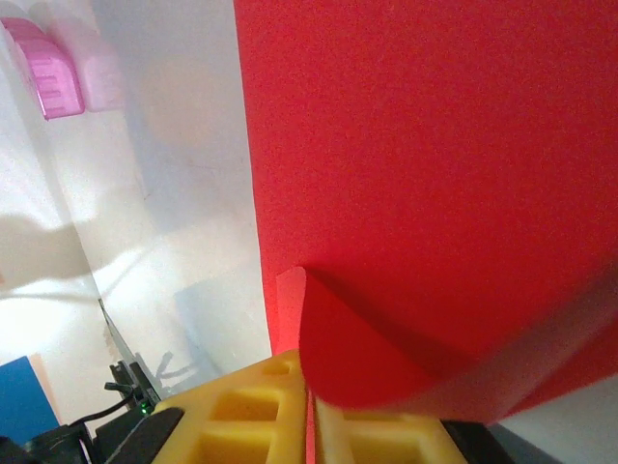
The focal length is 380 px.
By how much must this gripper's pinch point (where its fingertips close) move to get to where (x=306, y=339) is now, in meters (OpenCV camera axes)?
(-0.001, -0.013, -0.022)

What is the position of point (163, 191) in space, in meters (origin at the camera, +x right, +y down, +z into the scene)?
(-0.062, -0.017, 0.163)

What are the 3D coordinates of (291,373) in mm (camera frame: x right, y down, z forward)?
(-3, 29, 77)

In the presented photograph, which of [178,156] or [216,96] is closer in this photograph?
[216,96]

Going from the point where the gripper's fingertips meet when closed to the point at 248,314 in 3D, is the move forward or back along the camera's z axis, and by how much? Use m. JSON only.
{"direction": "forward", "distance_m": 0.038}

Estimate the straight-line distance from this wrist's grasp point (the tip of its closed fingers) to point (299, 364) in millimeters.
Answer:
17

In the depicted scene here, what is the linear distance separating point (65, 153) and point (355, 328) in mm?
423

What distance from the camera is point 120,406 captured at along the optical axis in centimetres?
45.7

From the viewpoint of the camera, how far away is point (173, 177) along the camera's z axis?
0.146 metres

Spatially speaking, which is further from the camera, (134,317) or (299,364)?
(134,317)

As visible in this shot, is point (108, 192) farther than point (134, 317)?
No

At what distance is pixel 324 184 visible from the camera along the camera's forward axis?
7.5 centimetres

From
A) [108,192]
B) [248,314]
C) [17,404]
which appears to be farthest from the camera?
[17,404]

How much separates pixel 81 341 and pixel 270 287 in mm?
697

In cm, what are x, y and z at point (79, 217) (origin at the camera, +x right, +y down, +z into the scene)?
(-29.5, -1.8, 48.9)

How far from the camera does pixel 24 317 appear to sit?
0.596m

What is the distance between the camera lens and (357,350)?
0.233ft

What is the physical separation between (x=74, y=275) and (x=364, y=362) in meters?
0.690

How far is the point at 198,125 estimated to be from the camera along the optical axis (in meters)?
0.114

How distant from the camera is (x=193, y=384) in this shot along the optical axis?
0.249 m

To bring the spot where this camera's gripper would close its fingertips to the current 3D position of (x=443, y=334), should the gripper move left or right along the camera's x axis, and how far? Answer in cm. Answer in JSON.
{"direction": "right", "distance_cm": 2.1}

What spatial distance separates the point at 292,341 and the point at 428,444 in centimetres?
5.5

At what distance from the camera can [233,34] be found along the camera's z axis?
3.30 inches

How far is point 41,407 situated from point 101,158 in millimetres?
604

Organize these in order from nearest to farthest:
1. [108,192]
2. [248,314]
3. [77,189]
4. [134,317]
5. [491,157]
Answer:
[491,157] < [248,314] < [108,192] < [134,317] < [77,189]

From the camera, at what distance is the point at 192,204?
5.50 inches

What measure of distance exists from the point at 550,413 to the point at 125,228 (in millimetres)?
264
